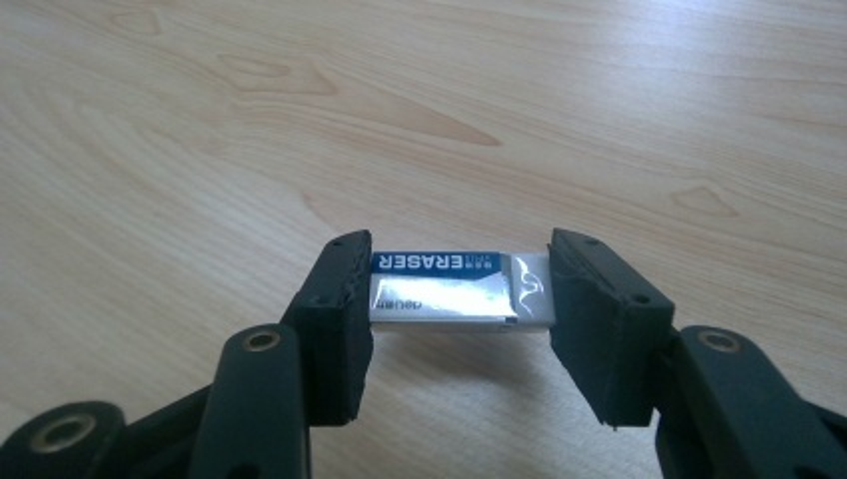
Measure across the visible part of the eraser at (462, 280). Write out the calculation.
Actual span ≈ 1.6 cm
Edges: (462, 252), (462, 330)
Apparent span = 330 - 252 = 78 px
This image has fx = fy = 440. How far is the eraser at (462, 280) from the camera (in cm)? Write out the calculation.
Distance from the camera = focal length * actual span / apparent span = 440 * 1.6 / 78 = 9.0 cm
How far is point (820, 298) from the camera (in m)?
0.133
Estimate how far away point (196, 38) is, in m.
0.201
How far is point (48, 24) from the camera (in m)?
0.210
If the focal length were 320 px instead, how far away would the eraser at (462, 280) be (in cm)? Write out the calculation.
Distance from the camera = focal length * actual span / apparent span = 320 * 1.6 / 78 = 6.6 cm
